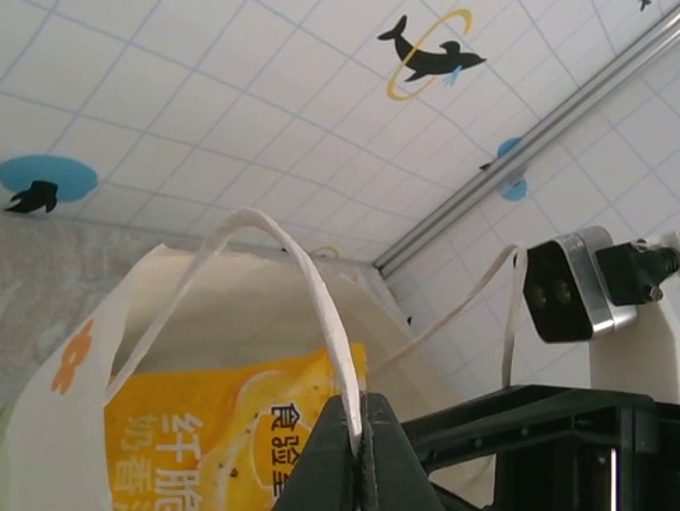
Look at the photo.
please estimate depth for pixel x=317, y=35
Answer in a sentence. Pixel x=317, y=35 lies at roughly 20.4in from the camera.
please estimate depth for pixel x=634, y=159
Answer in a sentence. Pixel x=634, y=159 lies at roughly 32.0in from the camera.
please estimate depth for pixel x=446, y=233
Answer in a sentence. Pixel x=446, y=233 lies at roughly 38.6in from the camera.
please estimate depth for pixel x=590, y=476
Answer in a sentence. Pixel x=590, y=476 lies at roughly 7.0in from the camera.
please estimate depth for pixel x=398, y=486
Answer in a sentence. Pixel x=398, y=486 lies at roughly 2.5in from the camera.
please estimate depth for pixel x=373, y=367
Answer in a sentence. Pixel x=373, y=367 lies at roughly 11.9in from the camera.
